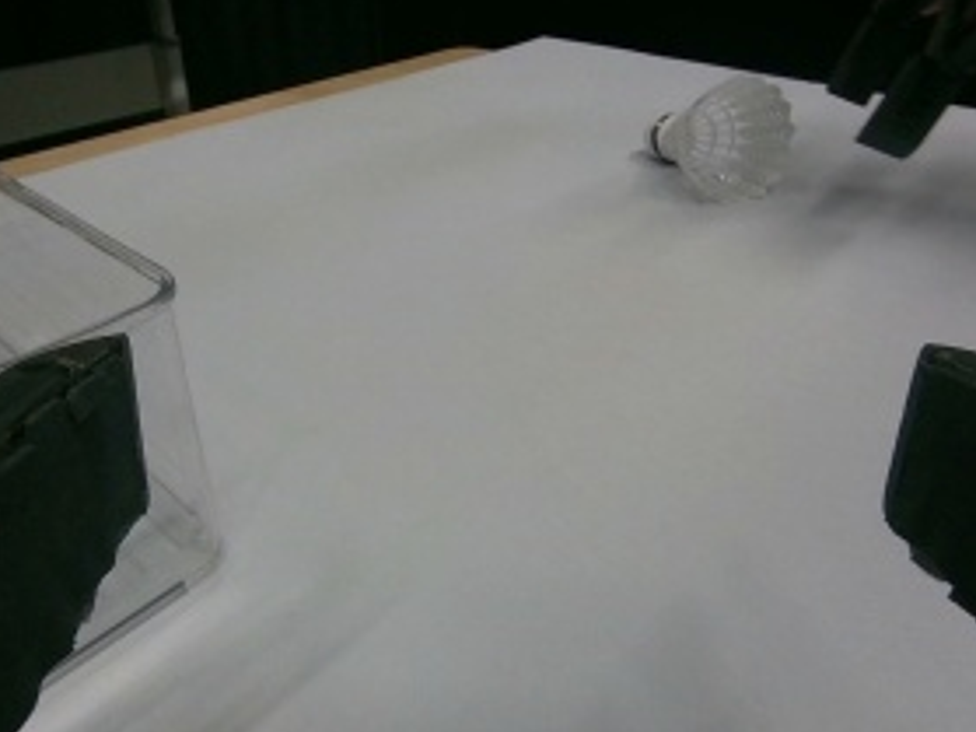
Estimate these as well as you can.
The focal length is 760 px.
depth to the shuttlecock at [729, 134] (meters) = 0.395
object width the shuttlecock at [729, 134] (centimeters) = 6.1
